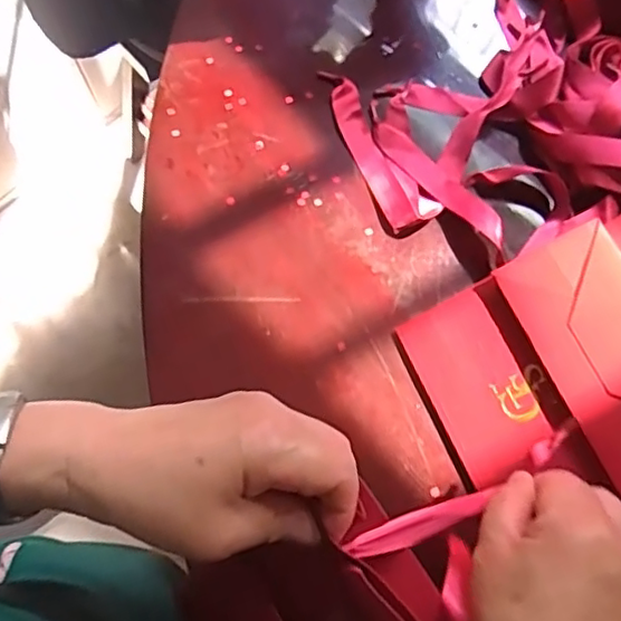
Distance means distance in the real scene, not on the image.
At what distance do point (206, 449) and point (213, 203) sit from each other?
0.219 meters

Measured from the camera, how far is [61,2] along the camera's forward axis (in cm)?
75.6

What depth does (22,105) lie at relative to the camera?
1220 mm

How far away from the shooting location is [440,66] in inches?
19.53

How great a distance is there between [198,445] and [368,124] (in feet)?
0.916

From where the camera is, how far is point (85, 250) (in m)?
1.500

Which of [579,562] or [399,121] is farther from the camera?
[399,121]

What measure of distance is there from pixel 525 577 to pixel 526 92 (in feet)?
1.083

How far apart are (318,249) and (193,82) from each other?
0.163 m

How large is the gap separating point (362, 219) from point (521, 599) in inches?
9.91

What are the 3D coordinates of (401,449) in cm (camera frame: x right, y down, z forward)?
(5.5, 8.0, 41.3)

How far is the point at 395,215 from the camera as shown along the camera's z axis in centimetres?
44.7

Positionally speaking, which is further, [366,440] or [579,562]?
[366,440]

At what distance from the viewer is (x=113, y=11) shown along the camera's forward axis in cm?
74.3

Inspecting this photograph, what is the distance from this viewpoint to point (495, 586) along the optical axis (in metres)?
0.292

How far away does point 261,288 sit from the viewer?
438 millimetres

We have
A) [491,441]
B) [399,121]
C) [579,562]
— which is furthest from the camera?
[399,121]

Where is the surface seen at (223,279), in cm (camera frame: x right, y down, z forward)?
(-5.7, -2.4, 43.8)

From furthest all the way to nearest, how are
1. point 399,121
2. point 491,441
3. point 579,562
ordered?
point 399,121 > point 491,441 > point 579,562

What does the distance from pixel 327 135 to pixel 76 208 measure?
110.8cm

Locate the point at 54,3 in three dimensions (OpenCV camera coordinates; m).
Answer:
(-0.311, -0.376, 0.761)

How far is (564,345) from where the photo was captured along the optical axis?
1.251 ft
